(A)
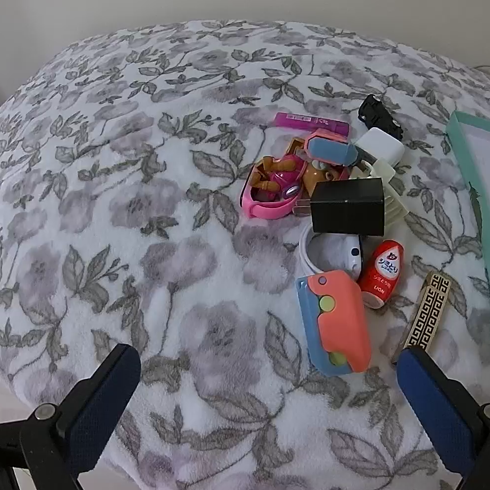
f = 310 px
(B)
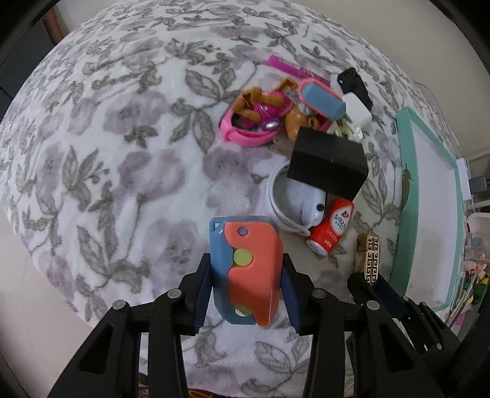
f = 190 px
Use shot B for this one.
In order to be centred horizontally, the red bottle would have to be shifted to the left.
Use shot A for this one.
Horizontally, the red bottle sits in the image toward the right.
